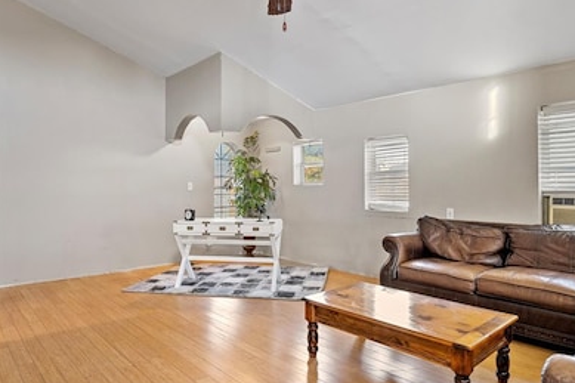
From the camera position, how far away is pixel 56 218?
5321 mm

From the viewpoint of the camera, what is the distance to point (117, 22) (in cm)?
493

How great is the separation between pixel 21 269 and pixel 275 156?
3822 mm

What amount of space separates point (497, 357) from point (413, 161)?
267 cm

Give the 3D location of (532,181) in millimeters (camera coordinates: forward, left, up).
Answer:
(4006, -2333, 112)

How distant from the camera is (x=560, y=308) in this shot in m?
3.00

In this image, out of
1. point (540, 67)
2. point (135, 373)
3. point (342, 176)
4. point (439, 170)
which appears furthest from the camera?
point (342, 176)

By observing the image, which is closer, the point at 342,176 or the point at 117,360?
the point at 117,360

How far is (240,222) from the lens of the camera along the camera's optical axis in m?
4.92

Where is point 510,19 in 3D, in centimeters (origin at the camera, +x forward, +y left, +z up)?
(336, -183, 141)

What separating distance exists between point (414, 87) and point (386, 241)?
1859 millimetres

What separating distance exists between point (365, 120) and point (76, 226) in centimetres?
405

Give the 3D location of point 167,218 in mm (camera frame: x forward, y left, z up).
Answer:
(6361, 1834, -386)

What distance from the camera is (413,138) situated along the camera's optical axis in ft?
16.1

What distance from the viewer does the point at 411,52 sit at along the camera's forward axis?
13.5 ft

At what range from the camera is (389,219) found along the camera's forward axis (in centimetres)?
519

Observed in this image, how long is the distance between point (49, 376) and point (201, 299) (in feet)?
6.00

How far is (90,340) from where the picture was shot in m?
3.36

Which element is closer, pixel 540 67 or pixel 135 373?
pixel 135 373

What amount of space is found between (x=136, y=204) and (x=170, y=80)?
1908 mm

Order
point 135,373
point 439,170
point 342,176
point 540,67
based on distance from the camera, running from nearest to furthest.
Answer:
point 135,373, point 540,67, point 439,170, point 342,176

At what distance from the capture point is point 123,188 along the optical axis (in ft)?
19.4

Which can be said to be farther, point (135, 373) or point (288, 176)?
point (288, 176)
